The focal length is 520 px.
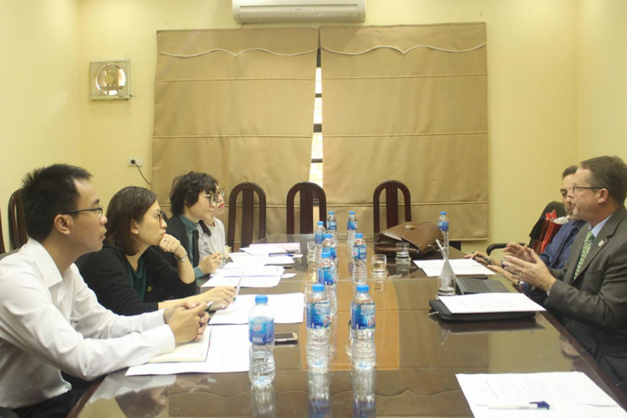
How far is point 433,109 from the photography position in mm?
4773

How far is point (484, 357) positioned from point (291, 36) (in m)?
4.07

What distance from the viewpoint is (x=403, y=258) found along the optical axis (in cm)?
284

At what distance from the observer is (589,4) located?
4473mm

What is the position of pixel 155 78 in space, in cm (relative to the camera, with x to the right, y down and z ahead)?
(-149, -123, 487)

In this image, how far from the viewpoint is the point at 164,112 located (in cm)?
487

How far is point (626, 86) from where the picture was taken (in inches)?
154

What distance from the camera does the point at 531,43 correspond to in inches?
187

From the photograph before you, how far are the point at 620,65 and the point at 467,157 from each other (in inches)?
54.2

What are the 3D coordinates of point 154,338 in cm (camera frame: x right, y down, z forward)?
(-42, 34, 136)

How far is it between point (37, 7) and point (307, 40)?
227 centimetres

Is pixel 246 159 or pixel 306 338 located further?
pixel 246 159

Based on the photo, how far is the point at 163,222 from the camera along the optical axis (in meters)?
2.26

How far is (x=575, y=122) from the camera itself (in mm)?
4746

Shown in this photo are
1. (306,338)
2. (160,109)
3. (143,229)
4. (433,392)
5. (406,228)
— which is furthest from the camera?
(160,109)

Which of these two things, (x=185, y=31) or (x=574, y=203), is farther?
(x=185, y=31)

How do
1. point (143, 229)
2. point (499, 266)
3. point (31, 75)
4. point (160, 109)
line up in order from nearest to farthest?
1. point (143, 229)
2. point (499, 266)
3. point (31, 75)
4. point (160, 109)

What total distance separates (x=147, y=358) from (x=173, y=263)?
1383 millimetres

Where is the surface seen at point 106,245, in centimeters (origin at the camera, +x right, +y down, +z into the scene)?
(-83, 14, 206)

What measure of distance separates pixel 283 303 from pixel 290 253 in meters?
1.34

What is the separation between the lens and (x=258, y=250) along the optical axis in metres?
3.31

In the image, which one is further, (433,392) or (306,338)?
(306,338)

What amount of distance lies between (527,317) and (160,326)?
114 centimetres
